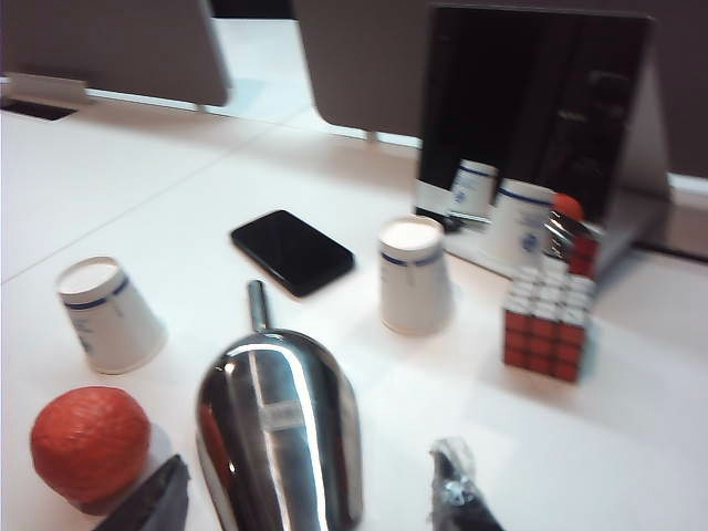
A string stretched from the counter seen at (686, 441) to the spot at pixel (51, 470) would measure 16.2 inches.
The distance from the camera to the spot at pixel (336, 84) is 29.6 inches.
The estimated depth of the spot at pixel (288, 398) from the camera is 13.9 inches.
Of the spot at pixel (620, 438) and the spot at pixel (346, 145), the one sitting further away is the spot at pixel (346, 145).
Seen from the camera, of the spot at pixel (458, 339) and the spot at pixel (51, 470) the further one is the spot at pixel (458, 339).
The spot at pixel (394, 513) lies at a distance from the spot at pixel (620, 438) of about 6.4 inches.
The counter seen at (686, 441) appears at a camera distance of 13.4 inches.
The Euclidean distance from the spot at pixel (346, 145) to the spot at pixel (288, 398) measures 20.6 inches.
